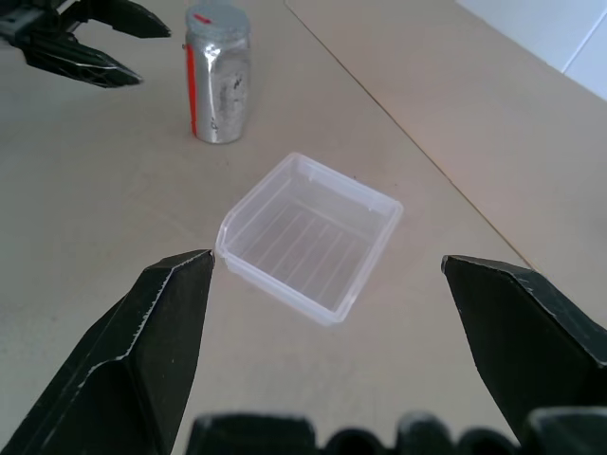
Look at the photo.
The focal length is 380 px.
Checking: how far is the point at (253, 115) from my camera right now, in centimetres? About 40.5 cm.
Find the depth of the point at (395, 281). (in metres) About 0.299 m.
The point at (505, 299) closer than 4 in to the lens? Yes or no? Yes.
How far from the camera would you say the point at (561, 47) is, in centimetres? About 59.5 cm.
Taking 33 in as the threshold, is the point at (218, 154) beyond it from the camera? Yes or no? No.
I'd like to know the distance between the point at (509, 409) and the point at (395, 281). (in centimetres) About 22.5 cm.
